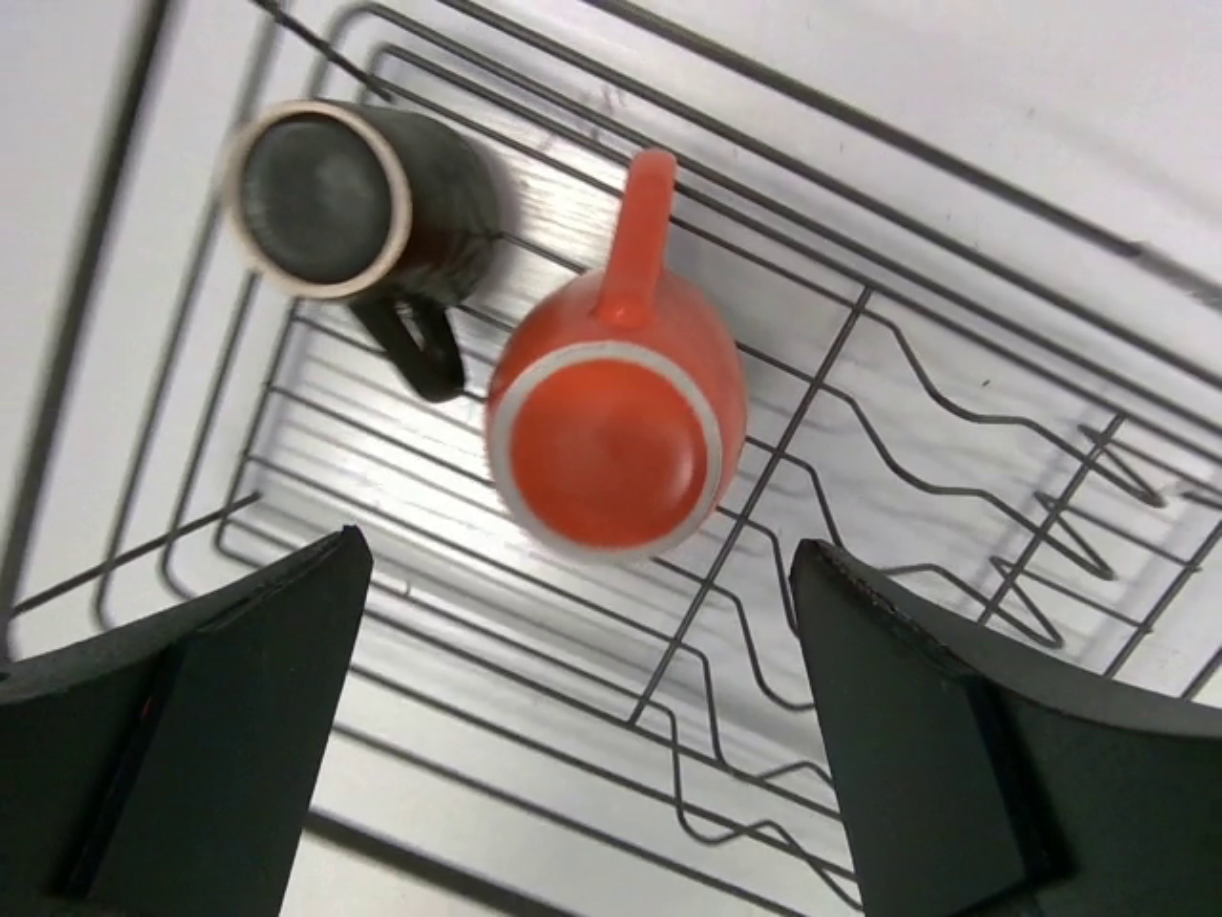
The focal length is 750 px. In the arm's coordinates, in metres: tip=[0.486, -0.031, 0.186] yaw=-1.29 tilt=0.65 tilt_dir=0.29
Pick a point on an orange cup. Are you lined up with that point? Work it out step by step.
Orange cup: at (617, 392)
Going straight down, the gripper lands at: (587, 498)
Error right in the image ≈ 0.007 m
Error up in the image ≈ 0.027 m
Image right, in the arm's axes = (cos(yaw), sin(yaw)) = (cos(-1.29), sin(-1.29)) = (0.277, -0.961)
Image up, in the arm's axes = (-sin(yaw), cos(yaw)) = (0.961, 0.277)
Move = error right · image right + error up · image up = 0.007 · (0.277, -0.961) + 0.027 · (0.961, 0.277) = (0.028, 0.001) m
Goal = tip + move = (0.486, -0.031) + (0.028, 0.001) = (0.514, -0.030) m
Distance to move = √(0.028² + 0.001²) = 0.028 m
Lined up (within 0.02 m)? 0.028 ≥ 0.02, so no
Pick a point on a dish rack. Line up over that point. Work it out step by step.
Dish rack: at (961, 425)
Going straight down, the gripper lands at: (587, 498)
Error right in the image ≈ 0.148 m
Error up in the image ≈ 0.000 m
Image right, in the arm's axes = (cos(yaw), sin(yaw)) = (cos(-1.29), sin(-1.29)) = (0.277, -0.961)
Image up, in the arm's axes = (-sin(yaw), cos(yaw)) = (0.961, 0.277)
Move = error right · image right + error up · image up = 0.148 · (0.277, -0.961) + 0.000 · (0.961, 0.277) = (0.041, -0.142) m
Goal = tip + move = (0.486, -0.031) + (0.041, -0.142) = (0.527, -0.173) m
Distance to move = √(0.041² + (-0.142)²) = 0.148 m
Lined up already (within 0.02 m)? 0.148 ≥ 0.02, so no
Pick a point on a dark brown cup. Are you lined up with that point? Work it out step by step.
Dark brown cup: at (363, 205)
Going straight down, the gripper lands at: (587, 498)
Error right in the image ≈ -0.060 m
Error up in the image ≈ 0.073 m
Image right, in the arm's axes = (cos(yaw), sin(yaw)) = (cos(-1.29), sin(-1.29)) = (0.277, -0.961)
Image up, in the arm's axes = (-sin(yaw), cos(yaw)) = (0.961, 0.277)
Move = error right · image right + error up · image up = -0.060 · (0.277, -0.961) + 0.073 · (0.961, 0.277) = (0.054, 0.078) m
Goal = tip + move = (0.486, -0.031) + (0.054, 0.078) = (0.540, 0.047) m
Distance to move = √(0.054² + 0.078²) = 0.095 m
Lined up (within 0.02 m)? 0.095 ≥ 0.02, so no
